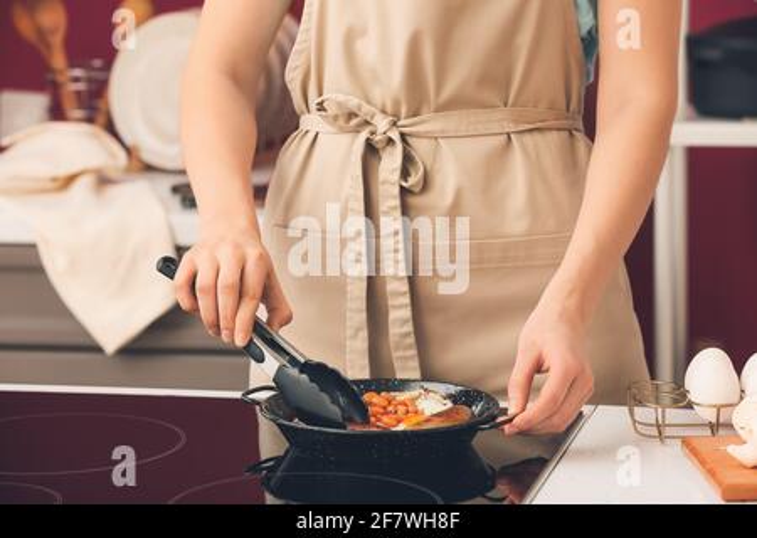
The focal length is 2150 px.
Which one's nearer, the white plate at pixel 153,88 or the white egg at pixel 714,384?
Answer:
The white egg
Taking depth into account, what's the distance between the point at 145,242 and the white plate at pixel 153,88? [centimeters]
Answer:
43.3 centimeters
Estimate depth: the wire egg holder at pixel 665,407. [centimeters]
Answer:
186.4 centimeters
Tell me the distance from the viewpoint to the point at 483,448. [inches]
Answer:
71.7 inches
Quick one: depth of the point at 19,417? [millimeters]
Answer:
1954 millimeters
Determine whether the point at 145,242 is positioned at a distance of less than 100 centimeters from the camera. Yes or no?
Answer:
No
